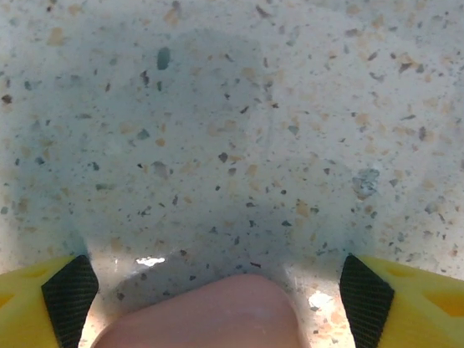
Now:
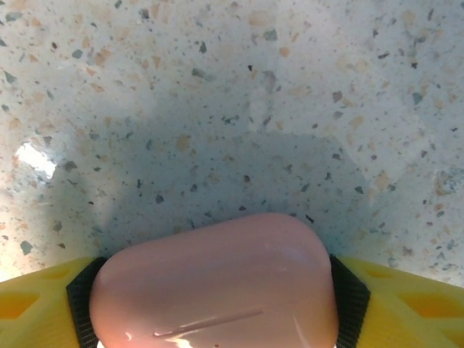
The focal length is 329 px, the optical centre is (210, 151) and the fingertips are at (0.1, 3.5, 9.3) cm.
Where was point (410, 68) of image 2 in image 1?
[273, 109]
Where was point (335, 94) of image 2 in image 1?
[221, 156]
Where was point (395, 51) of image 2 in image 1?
[252, 102]
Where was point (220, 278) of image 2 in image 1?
out of view
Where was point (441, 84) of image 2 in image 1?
[308, 110]
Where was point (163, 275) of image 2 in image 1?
out of view
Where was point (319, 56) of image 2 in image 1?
[191, 133]
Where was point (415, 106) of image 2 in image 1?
[296, 136]
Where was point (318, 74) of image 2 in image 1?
[198, 147]
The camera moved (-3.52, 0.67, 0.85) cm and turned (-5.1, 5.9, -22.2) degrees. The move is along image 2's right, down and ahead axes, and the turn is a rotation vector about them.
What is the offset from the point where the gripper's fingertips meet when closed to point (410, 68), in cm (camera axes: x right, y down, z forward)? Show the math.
In image 1: (273, 109)
Lens distortion: small
With the camera's turn undone = (273, 109) rotated by (5.1, -5.9, 22.2) degrees = (256, 101)
Parallax in x = 256 - 410 = -154 px
Pixels from centre = 256 - 210 = 46 px
Depth = (focal length * move right - pixels from centre * move ahead) / parallax = (329 * (-3.52) - 46 * 0.85) / (-154) = (-1158.08 - 39.1) / (-154) = -1197.18 / (-154) = 7.8 cm
Right of the camera = (x - centre x) * depth / focal length = (410 - 210) * 7.8 / 329 = 4.7 cm
Down from the camera = (y - centre y) * depth / focal length = (68 - 151) * 7.8 / 329 = -2.0 cm
Offset = (right, down, depth) - fingertips = (4.7, -2.0, 7.8) - (0.1, 3.5, 9.3) = (4.6, -5.5, -1.5) cm
Is that point where the fingertips would close? no
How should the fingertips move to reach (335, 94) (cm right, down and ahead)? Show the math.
In image 1: (221, 156)
Lens distortion: small
With the camera's turn undone = (221, 156) rotated by (5.1, -5.9, 22.2) degrees = (191, 125)
Parallax in x = 191 - 335 = -144 px
Pixels from centre = 191 - 210 = -19 px
Depth = (focal length * move right - pixels from centre * move ahead) / parallax = (329 * (-3.52) - (-19) * 0.85) / (-144) = (-1158.08 - (-16.15)) / (-144) = -1141.93 / (-144) = 7.9 cm
Right of the camera = (x - centre x) * depth / focal length = (335 - 210) * 7.9 / 329 = 3.0 cm
Down from the camera = (y - centre y) * depth / focal length = (94 - 151) * 7.9 / 329 = -1.4 cm
Offset = (right, down, depth) - fingertips = (3.0, -1.4, 7.9) - (0.1, 3.5, 9.3) = (2.9, -4.9, -1.4) cm
Is that point where the fingertips would close? no
